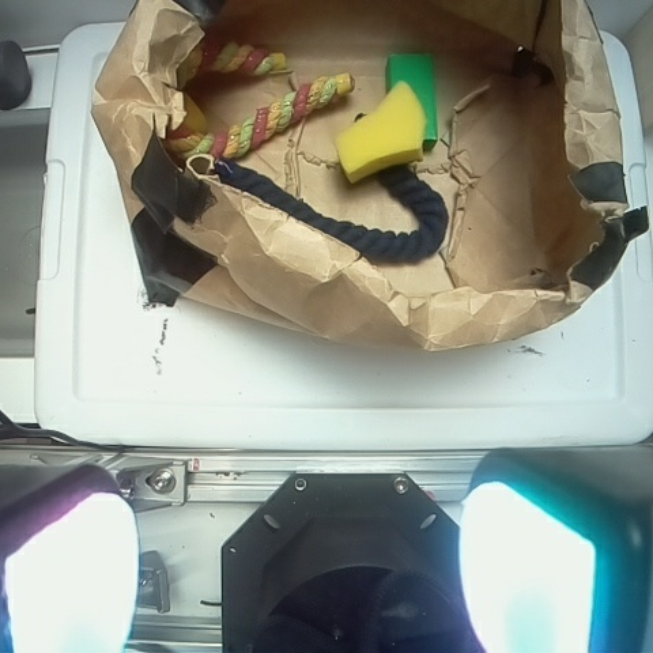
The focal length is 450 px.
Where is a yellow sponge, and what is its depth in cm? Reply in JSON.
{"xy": [384, 139], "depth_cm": 27.2}
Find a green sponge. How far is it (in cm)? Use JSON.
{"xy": [414, 68], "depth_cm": 29.7}
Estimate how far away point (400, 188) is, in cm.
29.1
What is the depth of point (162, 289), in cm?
29.2
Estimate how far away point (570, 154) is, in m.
0.207
